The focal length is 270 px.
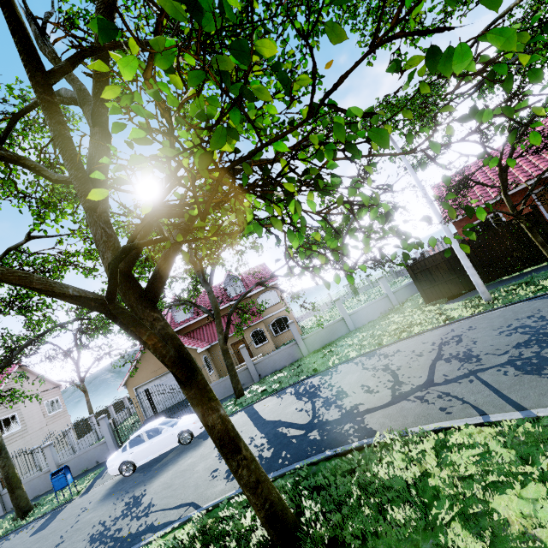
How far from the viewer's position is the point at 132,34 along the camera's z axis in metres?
1.17

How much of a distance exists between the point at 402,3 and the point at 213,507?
9.15 metres

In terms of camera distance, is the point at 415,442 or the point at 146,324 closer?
the point at 146,324

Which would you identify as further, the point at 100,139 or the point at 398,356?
the point at 398,356

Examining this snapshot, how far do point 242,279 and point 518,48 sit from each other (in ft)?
99.1

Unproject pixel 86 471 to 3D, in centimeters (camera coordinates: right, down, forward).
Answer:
(-1112, 1173, 1628)

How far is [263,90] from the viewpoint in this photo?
169 centimetres

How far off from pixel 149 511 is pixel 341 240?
990 cm

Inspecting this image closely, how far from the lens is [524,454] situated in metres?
4.14

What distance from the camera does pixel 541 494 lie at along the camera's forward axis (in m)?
3.36

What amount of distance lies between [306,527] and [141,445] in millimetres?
10474

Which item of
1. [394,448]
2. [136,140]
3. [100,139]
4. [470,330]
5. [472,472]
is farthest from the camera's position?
[470,330]

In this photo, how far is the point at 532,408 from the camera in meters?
5.02

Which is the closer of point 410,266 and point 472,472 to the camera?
point 472,472

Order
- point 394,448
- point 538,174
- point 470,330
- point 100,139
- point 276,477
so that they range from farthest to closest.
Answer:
1. point 538,174
2. point 470,330
3. point 276,477
4. point 394,448
5. point 100,139

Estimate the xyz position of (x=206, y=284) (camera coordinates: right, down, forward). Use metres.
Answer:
(-4.11, 0.65, 16.73)

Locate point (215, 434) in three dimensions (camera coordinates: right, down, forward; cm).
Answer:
(-99, 271, 462)

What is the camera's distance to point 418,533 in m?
3.73

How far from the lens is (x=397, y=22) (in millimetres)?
1226

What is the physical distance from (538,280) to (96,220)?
15.2m

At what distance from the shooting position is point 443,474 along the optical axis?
14.4ft

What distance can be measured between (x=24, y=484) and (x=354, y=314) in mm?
22810

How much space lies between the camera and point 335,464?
617cm
